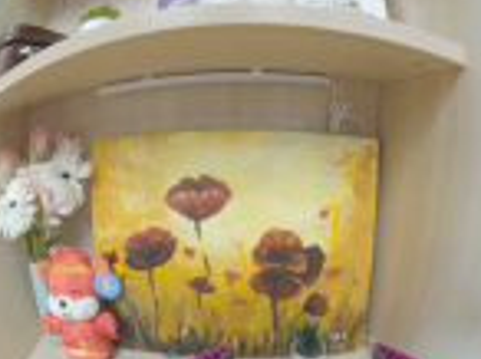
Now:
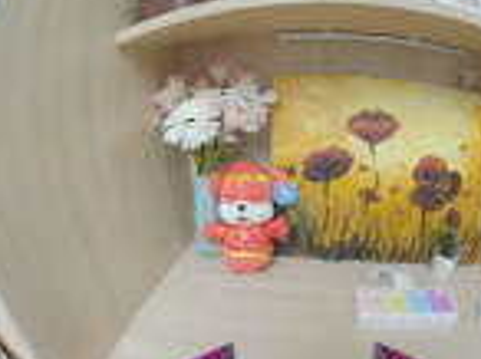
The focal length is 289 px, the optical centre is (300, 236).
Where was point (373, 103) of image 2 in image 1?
[198, 167]
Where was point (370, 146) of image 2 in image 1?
[195, 224]
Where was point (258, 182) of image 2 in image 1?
[77, 274]
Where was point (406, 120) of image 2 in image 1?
[242, 185]
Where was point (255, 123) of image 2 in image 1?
[68, 204]
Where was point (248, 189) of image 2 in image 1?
[67, 282]
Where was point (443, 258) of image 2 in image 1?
[302, 357]
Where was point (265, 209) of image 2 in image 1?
[87, 304]
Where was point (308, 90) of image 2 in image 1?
[125, 157]
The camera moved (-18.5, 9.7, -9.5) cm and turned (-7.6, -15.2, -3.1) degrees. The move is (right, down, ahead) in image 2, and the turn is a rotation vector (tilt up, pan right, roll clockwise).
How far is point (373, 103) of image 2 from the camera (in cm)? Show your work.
In image 1: (198, 167)
Lens distortion: too large to triangulate
Depth ≈ 52.8 cm
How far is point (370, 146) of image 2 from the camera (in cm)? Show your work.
In image 1: (195, 224)
Lens distortion: too large to triangulate
Depth ≈ 55.6 cm
